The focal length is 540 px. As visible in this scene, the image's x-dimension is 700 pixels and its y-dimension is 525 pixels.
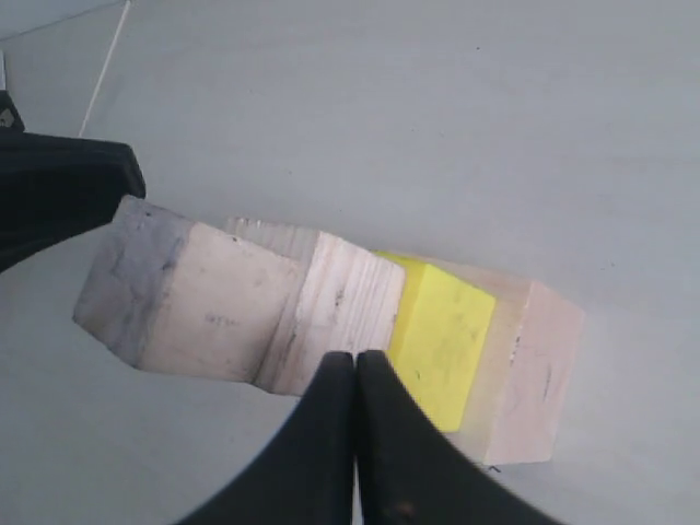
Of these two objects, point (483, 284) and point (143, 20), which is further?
point (143, 20)

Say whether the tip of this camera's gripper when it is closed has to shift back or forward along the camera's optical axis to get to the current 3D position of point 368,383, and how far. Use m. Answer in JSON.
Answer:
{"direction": "back", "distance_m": 0.021}

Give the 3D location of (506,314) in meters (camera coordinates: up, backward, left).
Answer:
(-0.031, -0.227, -0.067)

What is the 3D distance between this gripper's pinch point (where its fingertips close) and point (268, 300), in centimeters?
4.5

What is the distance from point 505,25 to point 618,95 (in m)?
0.097

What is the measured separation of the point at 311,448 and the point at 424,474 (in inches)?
0.67

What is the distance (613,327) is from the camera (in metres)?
0.274

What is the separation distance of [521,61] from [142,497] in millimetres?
457

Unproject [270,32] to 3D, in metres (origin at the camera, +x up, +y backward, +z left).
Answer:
(0.204, -0.530, 0.076)

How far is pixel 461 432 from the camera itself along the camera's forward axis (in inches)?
8.88

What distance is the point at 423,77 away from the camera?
39.4 centimetres

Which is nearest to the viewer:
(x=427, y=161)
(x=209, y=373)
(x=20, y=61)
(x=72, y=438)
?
(x=209, y=373)

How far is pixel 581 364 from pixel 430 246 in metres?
0.116

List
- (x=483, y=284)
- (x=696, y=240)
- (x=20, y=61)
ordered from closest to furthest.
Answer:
(x=483, y=284), (x=696, y=240), (x=20, y=61)

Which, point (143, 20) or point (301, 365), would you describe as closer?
point (301, 365)

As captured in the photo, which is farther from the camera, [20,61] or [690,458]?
[20,61]

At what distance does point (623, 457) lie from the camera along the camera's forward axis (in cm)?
25.7

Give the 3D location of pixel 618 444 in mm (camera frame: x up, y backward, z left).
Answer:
(-97, -260, -129)

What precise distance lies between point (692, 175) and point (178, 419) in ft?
1.358

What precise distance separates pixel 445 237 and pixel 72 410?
455 mm

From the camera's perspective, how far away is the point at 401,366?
18.8 centimetres

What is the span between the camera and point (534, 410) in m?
0.249

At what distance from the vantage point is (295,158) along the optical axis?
46.0 cm

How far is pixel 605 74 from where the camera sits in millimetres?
311

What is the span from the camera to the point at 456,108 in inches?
14.53

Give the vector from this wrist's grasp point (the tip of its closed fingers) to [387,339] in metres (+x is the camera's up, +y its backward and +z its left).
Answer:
(-0.001, -0.069, -0.012)

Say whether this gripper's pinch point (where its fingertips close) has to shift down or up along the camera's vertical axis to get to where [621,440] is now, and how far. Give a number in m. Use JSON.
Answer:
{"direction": "down", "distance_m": 0.061}
